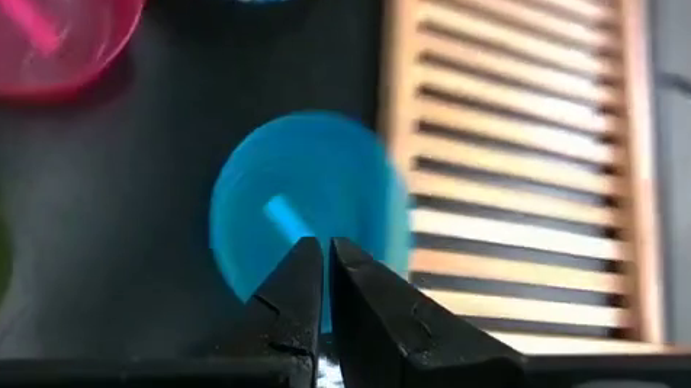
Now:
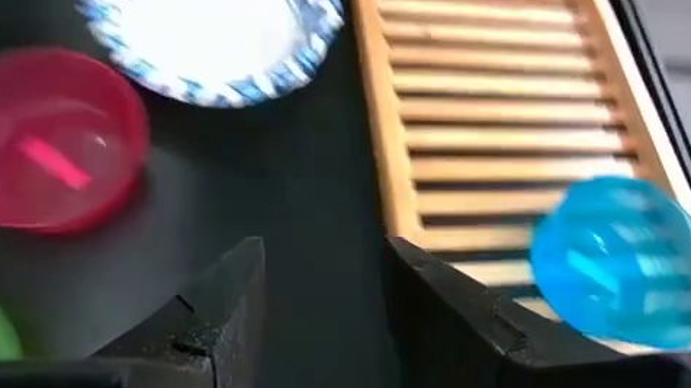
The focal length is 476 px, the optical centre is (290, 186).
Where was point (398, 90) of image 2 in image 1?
[419, 20]
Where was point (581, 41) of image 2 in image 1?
[601, 13]
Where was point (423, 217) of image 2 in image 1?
[418, 160]
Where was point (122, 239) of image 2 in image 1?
[92, 121]
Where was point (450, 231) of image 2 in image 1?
[439, 177]
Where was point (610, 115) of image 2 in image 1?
[604, 97]
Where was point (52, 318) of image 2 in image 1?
[1, 198]
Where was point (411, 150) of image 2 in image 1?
[421, 89]
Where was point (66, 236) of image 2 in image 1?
[25, 105]
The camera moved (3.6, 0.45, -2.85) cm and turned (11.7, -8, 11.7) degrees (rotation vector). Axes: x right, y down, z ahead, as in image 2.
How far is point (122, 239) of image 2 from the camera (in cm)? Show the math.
Same point in image 1: (92, 121)
Lens distortion: small
Corrected for the turn = (92, 121) rotated by (-11.7, 8, -11.7) degrees = (167, 252)
Parallax in x = 167 - 122 = 45 px
Pixels from centre = 167 - 290 = -123 px
Depth = (focal length * move right - pixels from centre * move ahead) / parallax = (476 * 3.6 - (-123) * (-2.85)) / 45 = (1713.6 - 350.55) / 45 = 1363.05 / 45 = 30.3 cm
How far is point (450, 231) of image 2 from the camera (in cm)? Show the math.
Same point in image 1: (439, 177)
Lens distortion: small
Corrected for the turn = (439, 177) rotated by (-11.7, 8, -11.7) degrees = (523, 237)
Parallax in x = 523 - 450 = 73 px
Pixels from centre = 523 - 290 = 233 px
Depth = (focal length * move right - pixels from centre * move ahead) / parallax = (476 * 3.6 - 233 * (-2.85)) / 73 = (1713.6 - (-664.05)) / 73 = 2377.65 / 73 = 32.6 cm
